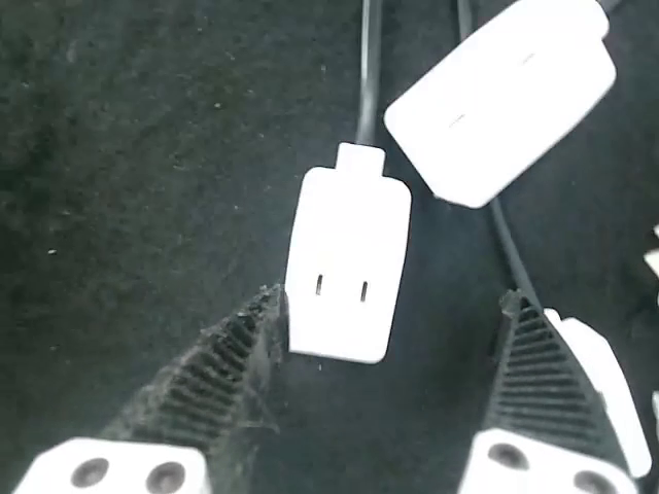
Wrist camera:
The breadth of the outlet socket @ (345, 270) is about 0.03m.
The object referred to as the outlet socket @ (345, 270) is roughly 0.06m long.
The range from the camera to the corded block @ (505, 98) is 0.11m.
The outlet socket @ (345, 270) lies at roughly 0.12m from the camera.
